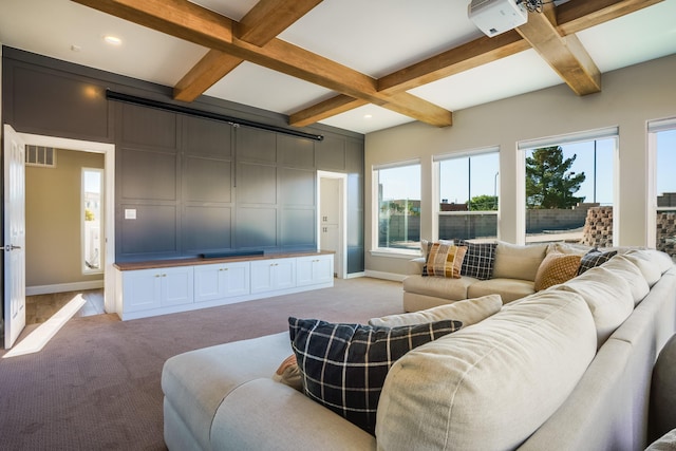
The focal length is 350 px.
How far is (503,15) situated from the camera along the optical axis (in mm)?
2357

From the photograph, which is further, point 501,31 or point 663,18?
point 663,18

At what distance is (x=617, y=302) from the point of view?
125 cm

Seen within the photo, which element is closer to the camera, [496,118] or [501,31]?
[501,31]

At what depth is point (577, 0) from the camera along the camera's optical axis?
2695 mm

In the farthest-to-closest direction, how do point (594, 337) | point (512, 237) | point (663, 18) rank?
point (512, 237) → point (663, 18) → point (594, 337)

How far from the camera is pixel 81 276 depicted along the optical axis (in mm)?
5785

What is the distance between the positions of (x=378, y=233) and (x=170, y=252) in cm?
391

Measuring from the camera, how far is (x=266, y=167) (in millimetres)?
5617

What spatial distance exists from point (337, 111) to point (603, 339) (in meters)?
4.51

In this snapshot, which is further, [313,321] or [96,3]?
[96,3]

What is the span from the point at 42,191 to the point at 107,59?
295 centimetres

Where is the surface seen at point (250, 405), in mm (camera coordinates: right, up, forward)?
(-253, -521, 1003)

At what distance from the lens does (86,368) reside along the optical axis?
2674 mm

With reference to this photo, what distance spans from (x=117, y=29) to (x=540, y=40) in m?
3.76

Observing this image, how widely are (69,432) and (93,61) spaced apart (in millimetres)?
3811

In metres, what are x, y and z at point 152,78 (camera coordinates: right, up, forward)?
(-2.32, 1.84, 4.34)

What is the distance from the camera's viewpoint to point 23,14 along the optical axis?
2963mm

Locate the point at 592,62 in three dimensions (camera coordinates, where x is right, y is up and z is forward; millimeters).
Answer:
(2770, 1774, 3771)

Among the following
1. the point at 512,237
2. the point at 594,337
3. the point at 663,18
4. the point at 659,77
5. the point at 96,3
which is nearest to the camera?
the point at 594,337

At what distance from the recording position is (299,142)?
6.06m

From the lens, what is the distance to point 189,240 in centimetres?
483

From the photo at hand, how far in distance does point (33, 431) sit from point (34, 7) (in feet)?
10.5
